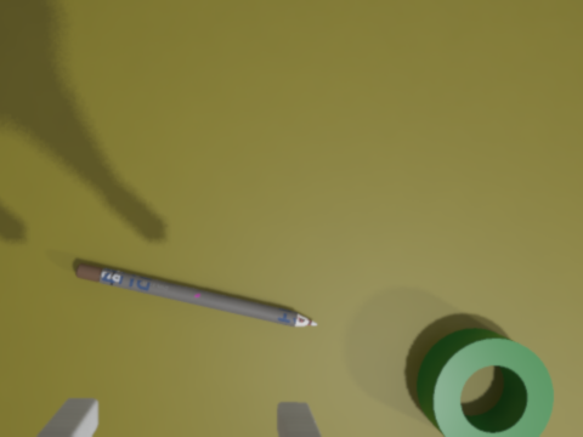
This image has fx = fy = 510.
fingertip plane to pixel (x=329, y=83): 101 mm
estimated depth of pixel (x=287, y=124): 243 mm
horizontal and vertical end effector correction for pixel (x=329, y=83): 61 mm right, then 120 mm up
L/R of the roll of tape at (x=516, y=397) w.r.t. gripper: Right
